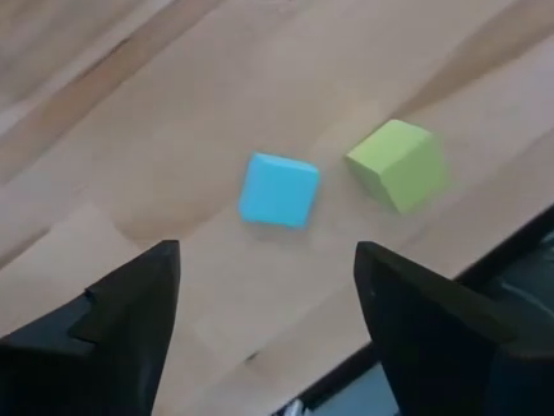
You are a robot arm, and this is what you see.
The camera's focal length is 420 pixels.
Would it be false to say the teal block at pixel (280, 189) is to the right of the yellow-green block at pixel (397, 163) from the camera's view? Yes.
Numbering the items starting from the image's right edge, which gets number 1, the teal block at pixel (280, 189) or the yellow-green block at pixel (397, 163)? The yellow-green block.
